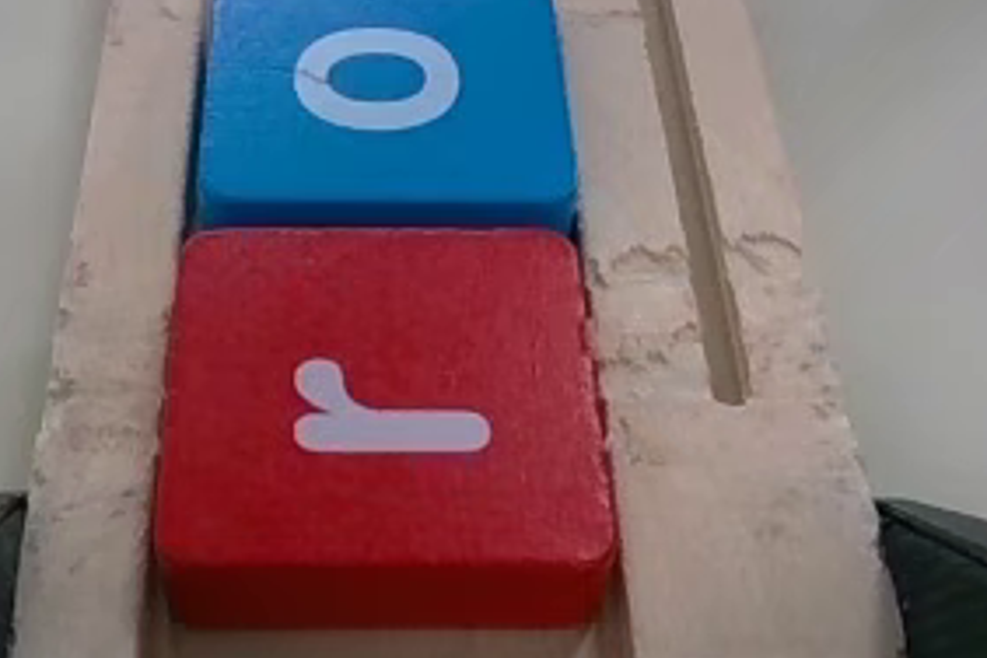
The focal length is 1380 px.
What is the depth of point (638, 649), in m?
0.09
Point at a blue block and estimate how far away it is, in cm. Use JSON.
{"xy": [390, 96], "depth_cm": 12.4}
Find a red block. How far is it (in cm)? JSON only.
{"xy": [379, 439], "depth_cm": 10.2}
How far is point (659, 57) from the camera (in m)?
0.13
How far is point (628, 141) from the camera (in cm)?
12.4
